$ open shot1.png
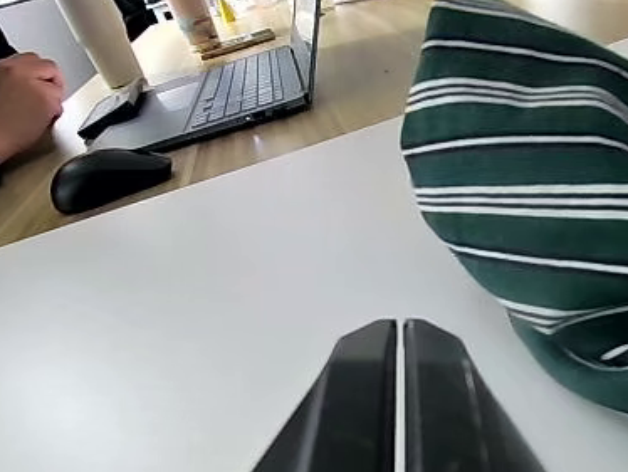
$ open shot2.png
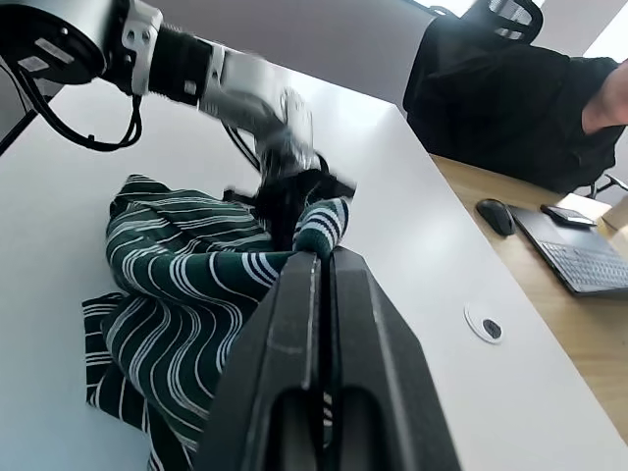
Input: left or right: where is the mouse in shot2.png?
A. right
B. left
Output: A
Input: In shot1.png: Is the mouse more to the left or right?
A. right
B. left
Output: B
